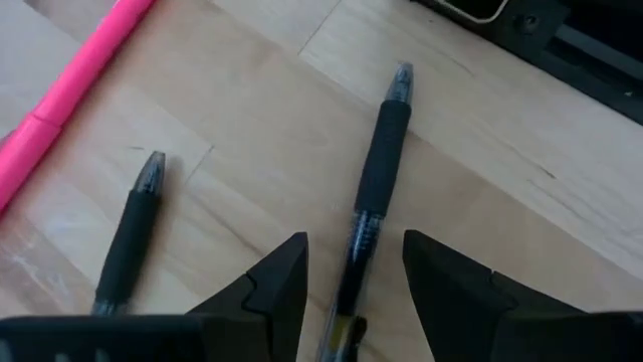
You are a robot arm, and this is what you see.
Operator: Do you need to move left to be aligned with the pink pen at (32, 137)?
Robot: Yes.
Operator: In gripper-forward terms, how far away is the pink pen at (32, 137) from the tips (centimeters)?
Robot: Roughly 3.2 centimeters ahead of the tips.
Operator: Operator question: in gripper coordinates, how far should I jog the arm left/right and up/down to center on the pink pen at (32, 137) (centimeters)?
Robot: Move 12.8 centimeters to the left and 2.9 centimeters up.
